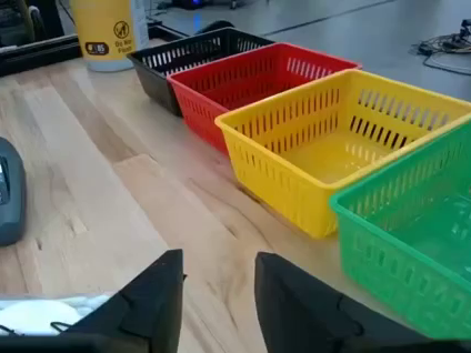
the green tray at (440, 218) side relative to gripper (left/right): right
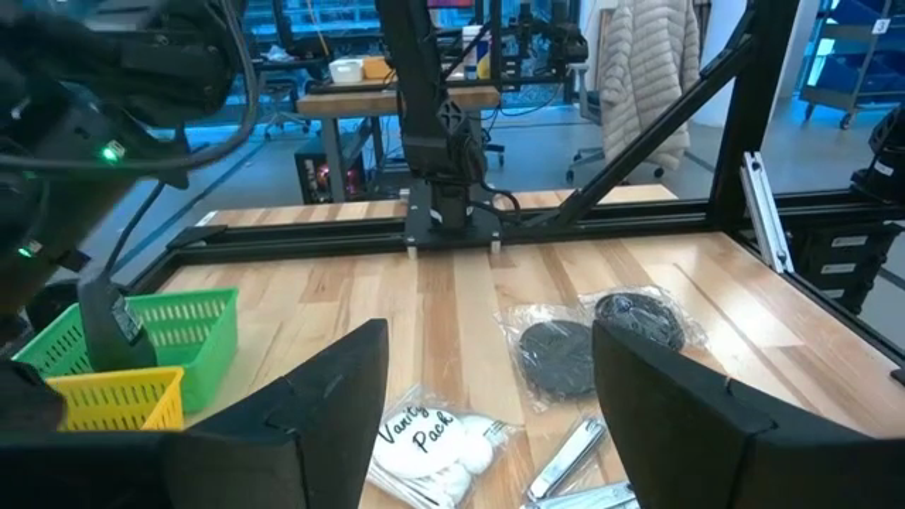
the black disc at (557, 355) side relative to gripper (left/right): right
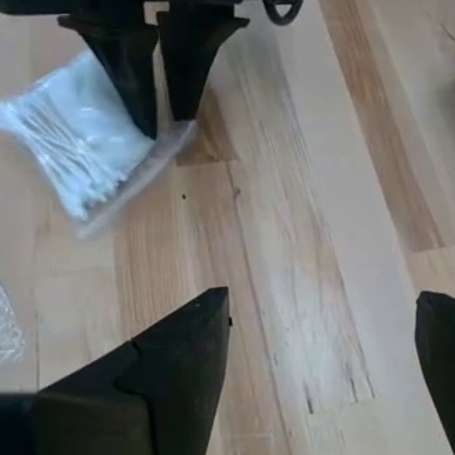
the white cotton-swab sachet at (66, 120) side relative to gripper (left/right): left
